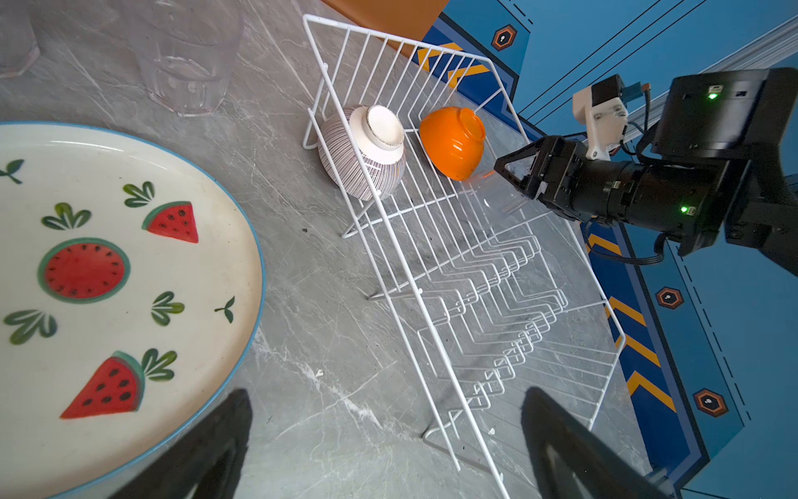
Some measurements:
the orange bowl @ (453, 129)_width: 9.8 centimeters
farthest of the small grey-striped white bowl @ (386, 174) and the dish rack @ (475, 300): the dish rack
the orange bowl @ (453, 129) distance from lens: 40.9 centimeters
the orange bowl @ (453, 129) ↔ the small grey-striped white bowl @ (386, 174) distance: 15.9 centimeters
